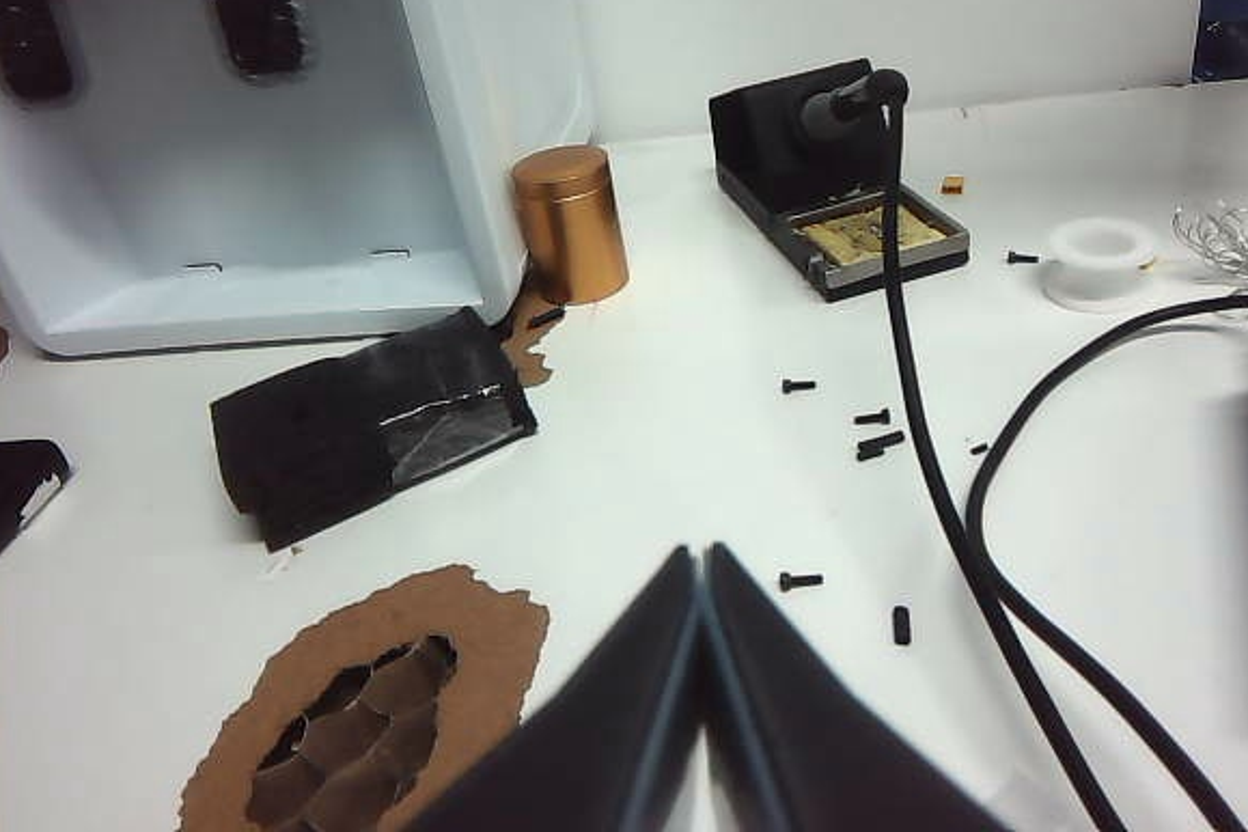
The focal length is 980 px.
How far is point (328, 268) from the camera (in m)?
0.49
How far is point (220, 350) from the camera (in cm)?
47.7
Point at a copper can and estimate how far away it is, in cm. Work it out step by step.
Location: (567, 208)
Opposite edges: (556, 147), (583, 302)
Size in pixels = sqrt((583 - 556)**2 + (302 - 147)**2) = 157 px
Real size ~ 7.5 cm
Distance from the camera = focal length * real size / size in pixels = 980 * 7.5 / 157 = 46.8 cm
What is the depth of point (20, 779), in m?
0.28
